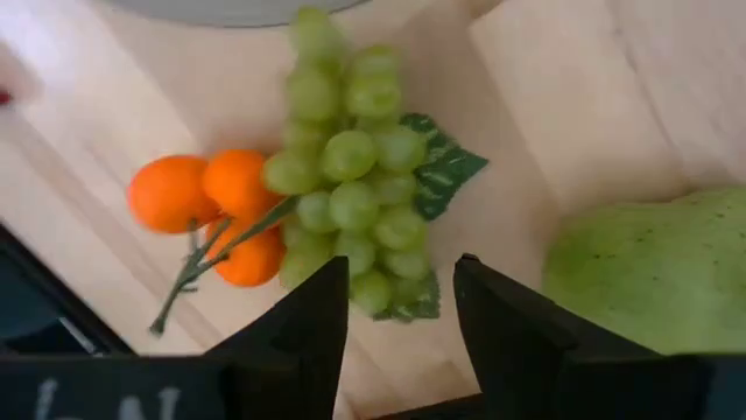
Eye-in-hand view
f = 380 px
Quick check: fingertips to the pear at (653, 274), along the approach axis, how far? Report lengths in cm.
~2.1 centimetres.
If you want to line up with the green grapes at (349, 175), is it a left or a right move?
Left.
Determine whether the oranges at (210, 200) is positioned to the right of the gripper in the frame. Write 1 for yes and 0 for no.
0
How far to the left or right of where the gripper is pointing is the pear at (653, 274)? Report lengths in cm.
9.1 centimetres right.
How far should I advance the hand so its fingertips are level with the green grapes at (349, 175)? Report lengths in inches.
~1.5 inches.
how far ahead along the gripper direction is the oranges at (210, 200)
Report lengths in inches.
~3.0 inches.
